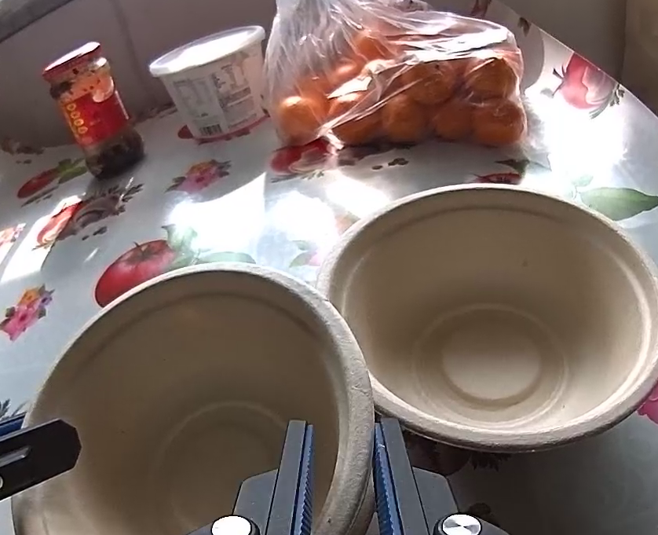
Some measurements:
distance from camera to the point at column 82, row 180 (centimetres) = 48.9
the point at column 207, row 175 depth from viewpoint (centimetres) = 40.0
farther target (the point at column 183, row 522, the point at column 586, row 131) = point at column 586, row 131
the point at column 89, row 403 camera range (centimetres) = 16.7
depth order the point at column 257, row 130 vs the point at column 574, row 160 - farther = point at column 257, row 130
